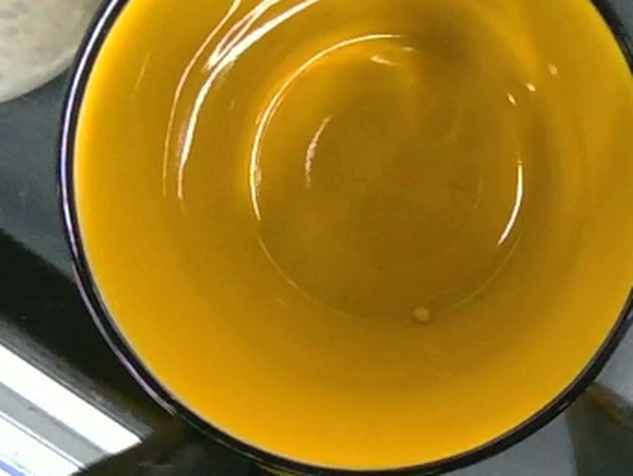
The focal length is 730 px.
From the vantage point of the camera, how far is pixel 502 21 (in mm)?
121

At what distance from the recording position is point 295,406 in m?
0.121

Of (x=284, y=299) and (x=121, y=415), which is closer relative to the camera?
(x=284, y=299)

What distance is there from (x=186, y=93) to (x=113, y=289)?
0.119ft

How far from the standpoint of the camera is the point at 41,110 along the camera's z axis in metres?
0.198

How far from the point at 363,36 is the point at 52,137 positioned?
3.70 inches

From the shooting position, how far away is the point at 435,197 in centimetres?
15.7

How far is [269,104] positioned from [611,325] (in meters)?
0.081

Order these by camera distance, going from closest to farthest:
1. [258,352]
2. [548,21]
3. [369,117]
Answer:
[548,21] → [258,352] → [369,117]

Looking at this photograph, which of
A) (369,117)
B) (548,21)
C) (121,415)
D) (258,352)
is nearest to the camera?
(548,21)

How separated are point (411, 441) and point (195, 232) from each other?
0.182 ft

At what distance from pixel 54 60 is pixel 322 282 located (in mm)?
72

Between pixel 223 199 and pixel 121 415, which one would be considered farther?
pixel 121 415

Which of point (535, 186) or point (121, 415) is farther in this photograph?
point (121, 415)

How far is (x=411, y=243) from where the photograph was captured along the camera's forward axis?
0.518 ft

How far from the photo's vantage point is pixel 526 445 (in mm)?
189

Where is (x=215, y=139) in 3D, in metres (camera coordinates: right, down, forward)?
(-0.018, -0.018, 0.142)

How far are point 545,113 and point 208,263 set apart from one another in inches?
2.65

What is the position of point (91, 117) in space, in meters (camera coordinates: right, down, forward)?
(-0.031, -0.016, 0.107)

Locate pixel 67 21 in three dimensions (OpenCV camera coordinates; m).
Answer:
(-0.048, -0.042, 0.154)

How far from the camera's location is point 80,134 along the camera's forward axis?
0.106 meters

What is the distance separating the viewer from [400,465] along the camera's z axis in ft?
0.344

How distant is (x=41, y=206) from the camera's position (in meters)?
0.200
